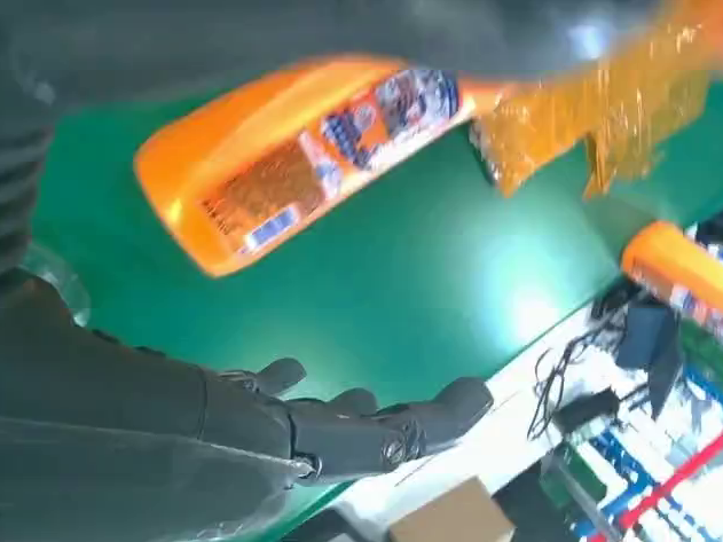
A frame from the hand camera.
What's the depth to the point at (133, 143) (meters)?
0.285 m

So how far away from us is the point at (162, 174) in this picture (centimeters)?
24.4 cm

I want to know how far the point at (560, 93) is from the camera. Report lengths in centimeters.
40.7 cm

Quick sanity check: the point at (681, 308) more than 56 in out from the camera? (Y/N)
N

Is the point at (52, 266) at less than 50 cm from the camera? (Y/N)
Y

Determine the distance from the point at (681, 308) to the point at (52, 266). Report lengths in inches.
25.6 in

